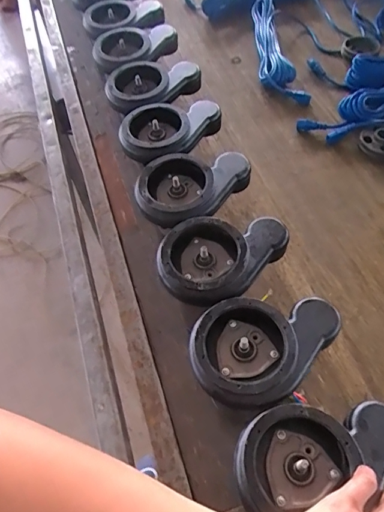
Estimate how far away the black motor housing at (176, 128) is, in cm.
65.9
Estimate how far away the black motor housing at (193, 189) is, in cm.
58.8
